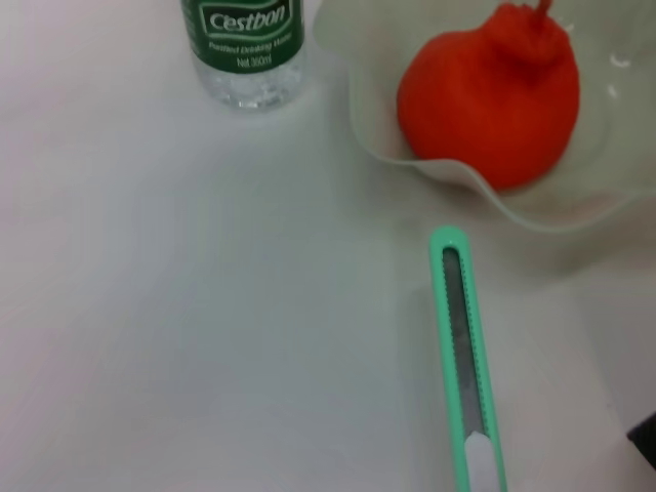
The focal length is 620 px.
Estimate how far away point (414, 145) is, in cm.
29.4
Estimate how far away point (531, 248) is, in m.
0.29
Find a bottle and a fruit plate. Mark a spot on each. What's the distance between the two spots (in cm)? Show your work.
Bottle: at (247, 41), depth: about 29.2 cm
Fruit plate: at (605, 171), depth: about 31.1 cm
Offset across the image: about 18.4 cm
Depth offset = 31.1 - 29.2 = 1.9 cm
Distance = sqrt(offset across the image^2 + depth offset^2) = sqrt(18.4^2 + 1.9^2) = 18.5 cm
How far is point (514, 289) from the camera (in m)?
0.28
